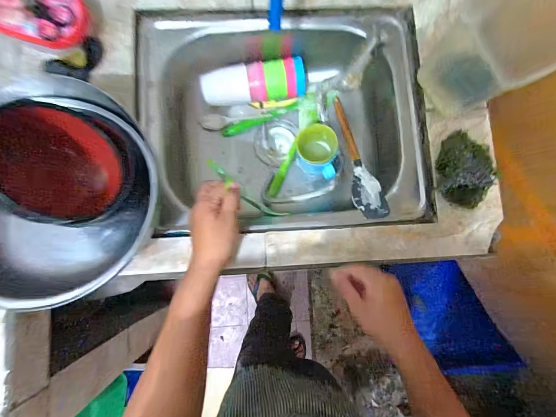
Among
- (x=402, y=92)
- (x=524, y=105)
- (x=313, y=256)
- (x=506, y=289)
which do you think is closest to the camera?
(x=313, y=256)

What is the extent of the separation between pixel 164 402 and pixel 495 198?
1.844 ft

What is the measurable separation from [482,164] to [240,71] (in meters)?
0.47

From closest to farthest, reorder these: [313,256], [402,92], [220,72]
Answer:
[313,256] < [402,92] < [220,72]

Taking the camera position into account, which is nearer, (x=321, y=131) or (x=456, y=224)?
(x=456, y=224)

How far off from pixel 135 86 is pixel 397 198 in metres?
0.49

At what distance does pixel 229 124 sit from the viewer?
66.2 centimetres

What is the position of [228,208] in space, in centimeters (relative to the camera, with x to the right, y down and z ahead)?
(-6.5, 0.0, 39.6)

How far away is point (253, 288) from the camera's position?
121.7cm

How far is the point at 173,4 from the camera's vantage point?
1.712 feet

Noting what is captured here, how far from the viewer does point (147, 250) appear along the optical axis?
1.505 feet

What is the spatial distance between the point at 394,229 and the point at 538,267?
0.51 meters

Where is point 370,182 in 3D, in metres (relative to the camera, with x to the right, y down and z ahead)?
(0.165, -0.046, 0.531)

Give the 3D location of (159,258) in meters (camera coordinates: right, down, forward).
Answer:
(-0.189, 0.081, 0.476)

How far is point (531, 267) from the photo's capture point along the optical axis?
0.73 m

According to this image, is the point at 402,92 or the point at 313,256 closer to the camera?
the point at 313,256

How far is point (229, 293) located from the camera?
1.25m

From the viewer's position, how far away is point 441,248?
0.49 meters

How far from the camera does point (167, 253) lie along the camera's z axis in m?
0.48

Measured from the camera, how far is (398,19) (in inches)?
21.51

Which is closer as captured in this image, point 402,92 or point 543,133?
point 402,92

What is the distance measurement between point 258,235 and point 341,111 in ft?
1.12

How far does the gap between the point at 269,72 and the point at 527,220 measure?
701 mm
